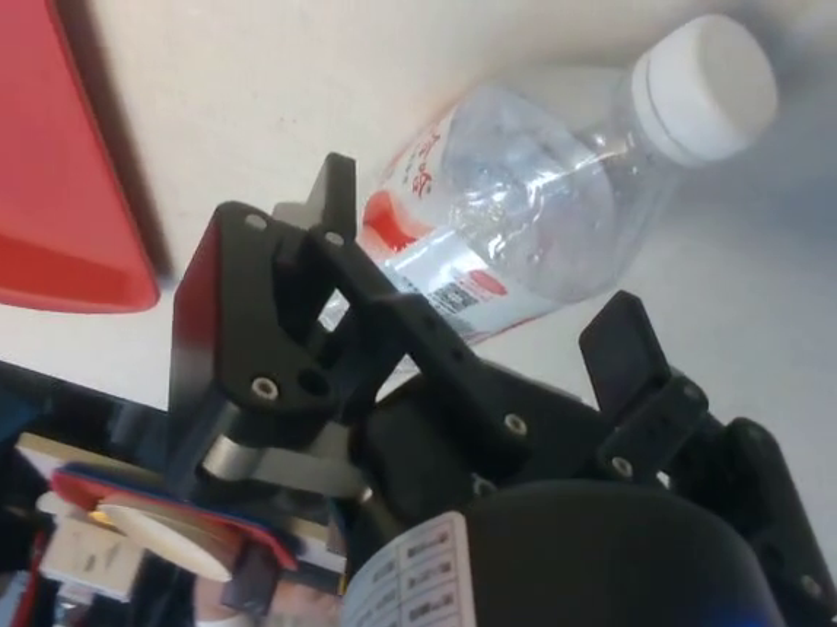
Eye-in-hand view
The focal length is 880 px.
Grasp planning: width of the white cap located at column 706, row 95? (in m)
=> Approximately 0.032 meters.
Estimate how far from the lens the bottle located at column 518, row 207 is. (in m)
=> It's 0.238 meters away.
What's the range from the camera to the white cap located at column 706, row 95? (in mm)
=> It's 199 millimeters away.
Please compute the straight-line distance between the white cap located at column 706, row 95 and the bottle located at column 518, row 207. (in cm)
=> Looks like 5.6 centimeters.
